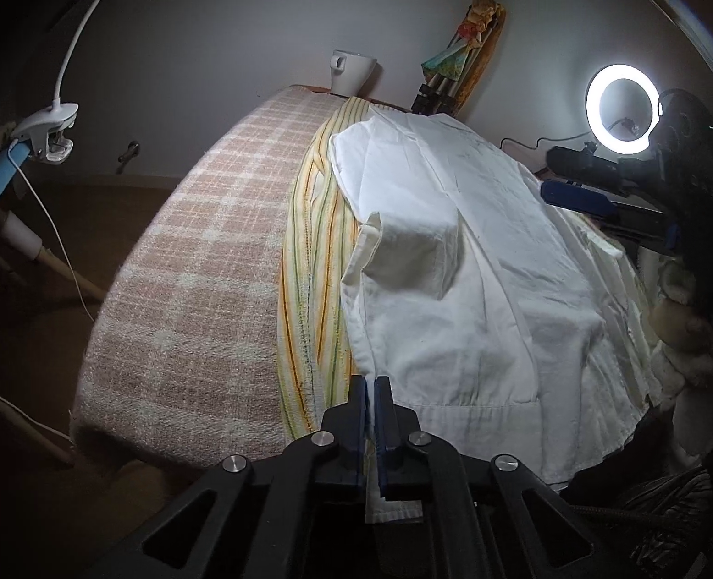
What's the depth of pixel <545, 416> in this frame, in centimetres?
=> 15.2
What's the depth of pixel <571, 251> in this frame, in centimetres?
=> 33.7
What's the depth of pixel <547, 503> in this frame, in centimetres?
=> 4.2
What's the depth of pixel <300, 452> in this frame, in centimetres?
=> 6.9
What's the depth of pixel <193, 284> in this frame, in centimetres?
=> 15.1
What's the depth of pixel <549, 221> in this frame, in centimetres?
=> 37.7
